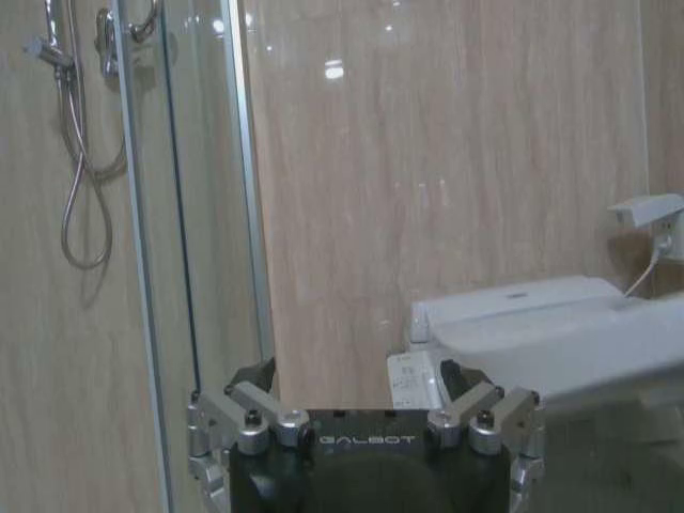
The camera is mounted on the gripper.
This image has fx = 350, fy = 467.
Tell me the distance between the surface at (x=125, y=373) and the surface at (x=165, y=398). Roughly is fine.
61 centimetres
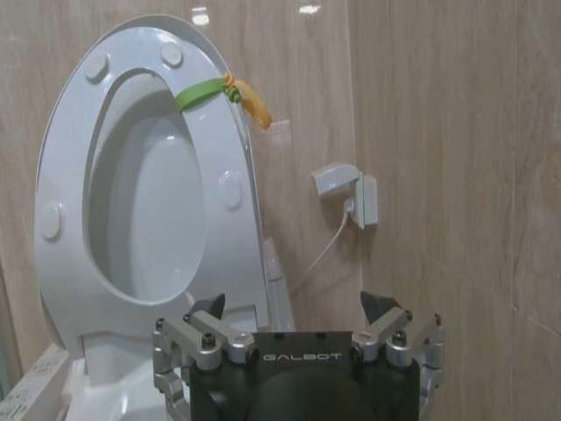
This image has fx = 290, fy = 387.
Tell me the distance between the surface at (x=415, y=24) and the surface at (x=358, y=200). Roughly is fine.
32 centimetres
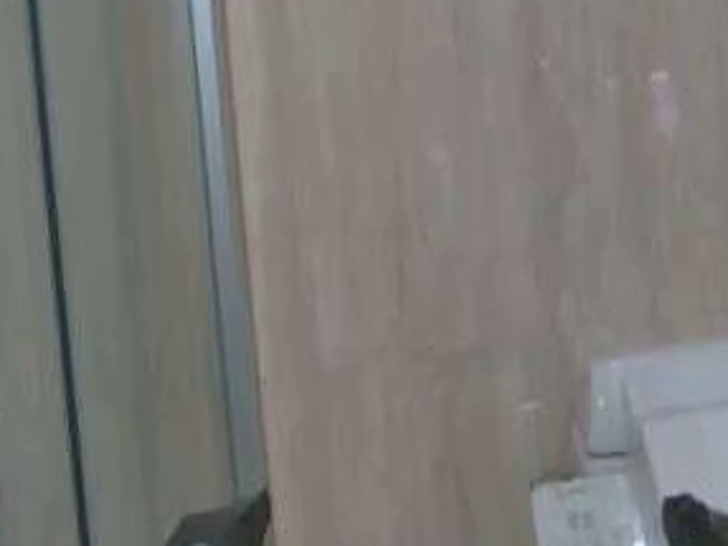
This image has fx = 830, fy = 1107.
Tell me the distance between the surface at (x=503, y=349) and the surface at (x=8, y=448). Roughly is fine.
57 centimetres
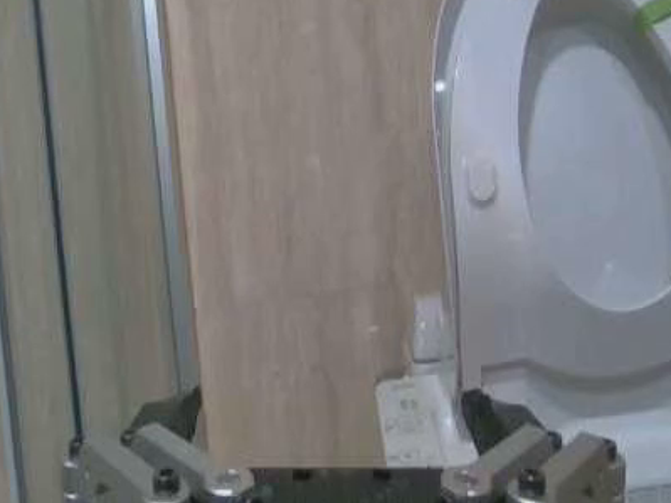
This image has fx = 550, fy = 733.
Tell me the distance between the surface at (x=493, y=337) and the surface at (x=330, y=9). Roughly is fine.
56 centimetres
